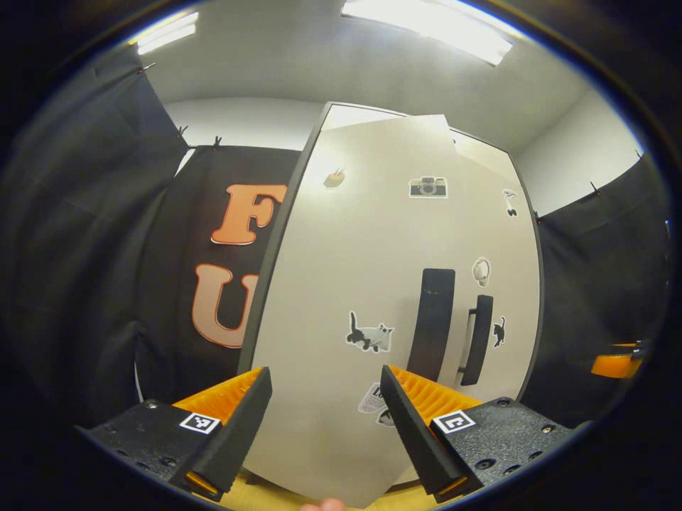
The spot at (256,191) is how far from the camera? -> Around 79.0 cm.
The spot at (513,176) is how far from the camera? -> Around 41.8 cm.
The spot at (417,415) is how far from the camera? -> Around 7.7 cm.
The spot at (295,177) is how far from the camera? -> Around 36.0 cm.
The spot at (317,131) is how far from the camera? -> Around 39.9 cm.
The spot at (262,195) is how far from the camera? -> Around 79.5 cm.
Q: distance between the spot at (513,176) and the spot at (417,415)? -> Around 61.2 cm.
